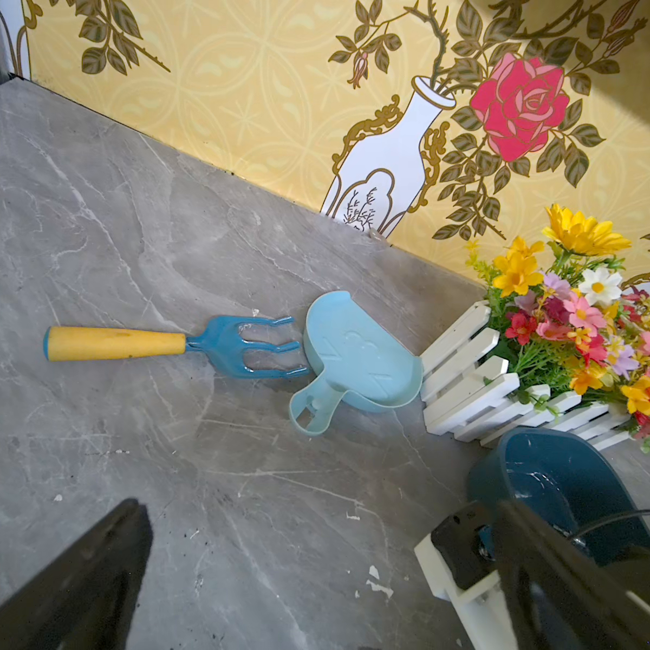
If a tool sweeps the flower planter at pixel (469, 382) rightward in the camera image, does the flower planter get closer to the dustpan? no
Would the horizontal pixel coordinate of the centre be larger than that of the flower planter? no
Would a sideways shift to the camera's right take the gripper away from or toward the dustpan? toward
